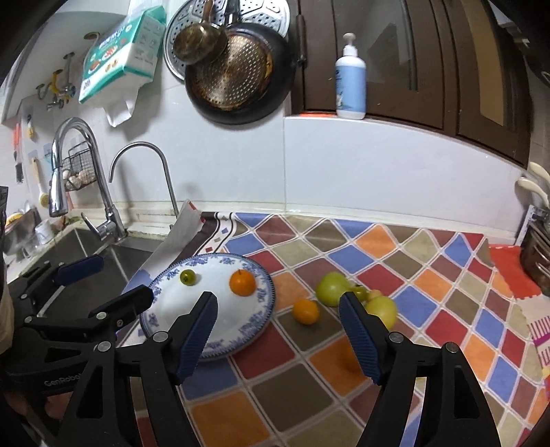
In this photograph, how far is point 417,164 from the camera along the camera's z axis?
347mm

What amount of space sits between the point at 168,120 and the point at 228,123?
0.547 ft

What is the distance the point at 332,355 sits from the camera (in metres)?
0.225

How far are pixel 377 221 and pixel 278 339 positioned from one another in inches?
12.46

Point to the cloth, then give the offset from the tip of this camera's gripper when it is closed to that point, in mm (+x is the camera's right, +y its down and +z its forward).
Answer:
(430,275), offset (288, 38, 194)

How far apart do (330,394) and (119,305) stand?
8.63 inches

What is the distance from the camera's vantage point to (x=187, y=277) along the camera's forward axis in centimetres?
32.3

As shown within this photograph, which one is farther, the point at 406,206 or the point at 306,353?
the point at 406,206

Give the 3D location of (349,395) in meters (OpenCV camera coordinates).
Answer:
(0.078, 0.176, 0.176)

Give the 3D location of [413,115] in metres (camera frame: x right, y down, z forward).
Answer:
(0.303, -0.272, 0.344)

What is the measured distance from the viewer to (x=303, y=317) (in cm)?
25.9

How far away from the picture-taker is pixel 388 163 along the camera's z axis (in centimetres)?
36.3

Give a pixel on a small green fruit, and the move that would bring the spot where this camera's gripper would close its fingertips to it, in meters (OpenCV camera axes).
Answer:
(188, 277), offset (-0.148, 0.031, 0.194)

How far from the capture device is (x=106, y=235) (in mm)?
453

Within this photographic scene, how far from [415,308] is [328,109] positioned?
0.419 m

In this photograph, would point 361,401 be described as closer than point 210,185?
Yes

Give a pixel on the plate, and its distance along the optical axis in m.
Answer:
[261, 299], 0.298 m

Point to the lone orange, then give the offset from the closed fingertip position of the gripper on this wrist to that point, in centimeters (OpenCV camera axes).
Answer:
(305, 311), offset (3.4, 6.0, 13.0)

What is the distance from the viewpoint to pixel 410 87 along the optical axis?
1.039 feet

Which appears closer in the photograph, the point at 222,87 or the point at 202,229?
the point at 222,87

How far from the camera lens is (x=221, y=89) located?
12.18 inches
